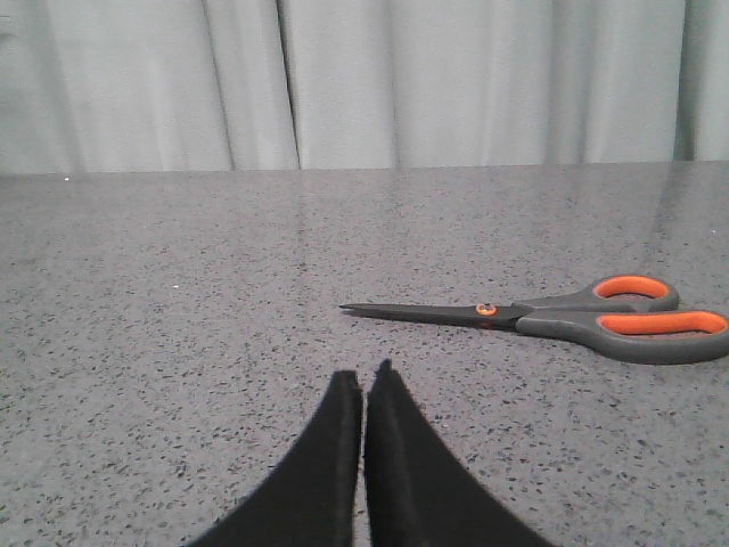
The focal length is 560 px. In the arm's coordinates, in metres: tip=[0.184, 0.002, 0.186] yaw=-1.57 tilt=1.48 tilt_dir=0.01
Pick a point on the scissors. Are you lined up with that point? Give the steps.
Scissors: pixel (621, 316)
Spot straight below the gripper: below the image
Offset right in the image ≈ 0.133 m
Offset up in the image ≈ 0.157 m
Image right, in the arm's axes = (cos(yaw), sin(yaw)) = (cos(-1.57), sin(-1.57)) = (0.001, -1.000)
Image up, in the arm's axes = (-sin(yaw), cos(yaw)) = (1.000, 0.001)
Move = offset right * image right + offset up * image up = 0.133 * (0.001, -1.000) + 0.157 * (1.000, 0.001) = (0.157, -0.133) m
Target = tip + move = (0.184, 0.002) + (0.157, -0.133) = (0.341, -0.131) m
Length of the move = sqrt(0.157^2 + (-0.133)^2) = 0.206 m
Lined up (within 0.02 m)? 0.206 >= 0.02, so no
